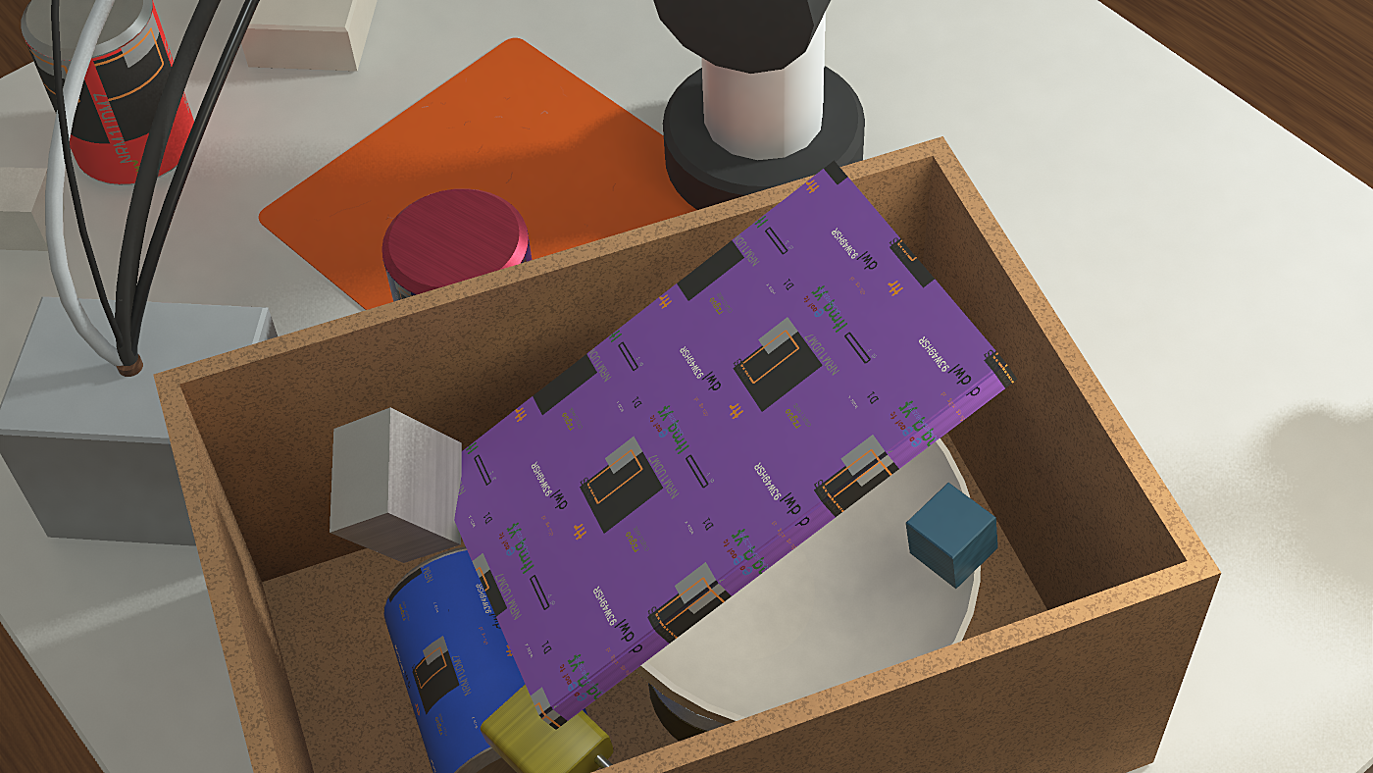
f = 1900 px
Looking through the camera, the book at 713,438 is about 0.770 m away.
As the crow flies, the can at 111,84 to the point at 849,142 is 0.420 m.
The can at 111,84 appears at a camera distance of 1.072 m.
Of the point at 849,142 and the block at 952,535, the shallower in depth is the block at 952,535.
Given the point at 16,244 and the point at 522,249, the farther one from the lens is the point at 16,244.
